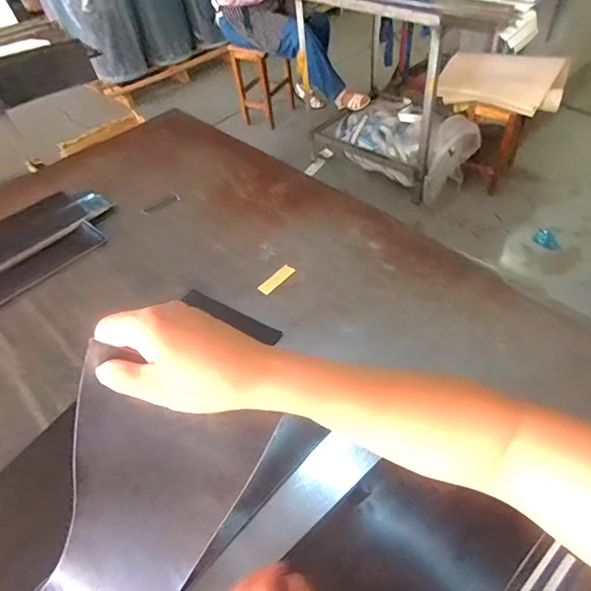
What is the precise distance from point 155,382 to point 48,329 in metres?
0.71

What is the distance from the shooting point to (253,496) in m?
0.57

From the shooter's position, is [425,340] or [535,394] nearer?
[535,394]

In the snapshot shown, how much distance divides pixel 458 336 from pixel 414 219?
1.76m

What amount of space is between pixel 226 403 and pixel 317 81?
8.403ft

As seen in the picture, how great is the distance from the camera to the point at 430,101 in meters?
1.86

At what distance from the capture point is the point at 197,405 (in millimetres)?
275

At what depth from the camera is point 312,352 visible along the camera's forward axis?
0.72 metres

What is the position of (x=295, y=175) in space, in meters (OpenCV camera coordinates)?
(0.003, -0.290, 1.082)

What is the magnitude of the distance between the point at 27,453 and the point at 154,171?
74.3 cm

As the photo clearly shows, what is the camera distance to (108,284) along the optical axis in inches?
35.82

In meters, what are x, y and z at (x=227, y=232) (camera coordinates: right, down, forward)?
(-0.144, -0.133, 0.956)

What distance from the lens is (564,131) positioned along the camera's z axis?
2.15 meters

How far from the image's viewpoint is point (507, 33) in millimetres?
1500

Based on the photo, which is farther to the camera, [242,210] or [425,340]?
[242,210]

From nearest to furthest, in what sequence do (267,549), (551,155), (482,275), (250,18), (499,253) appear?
(267,549) → (482,275) → (499,253) → (551,155) → (250,18)

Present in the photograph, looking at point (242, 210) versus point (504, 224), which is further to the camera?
point (504, 224)

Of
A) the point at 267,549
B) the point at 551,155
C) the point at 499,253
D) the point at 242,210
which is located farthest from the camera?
the point at 551,155

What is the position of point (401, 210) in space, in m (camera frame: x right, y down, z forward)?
(0.599, -0.463, 2.378)

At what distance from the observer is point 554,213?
1.97 m

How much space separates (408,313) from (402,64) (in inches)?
86.35

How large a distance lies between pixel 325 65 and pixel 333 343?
2164 millimetres

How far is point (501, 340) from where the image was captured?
2.205ft
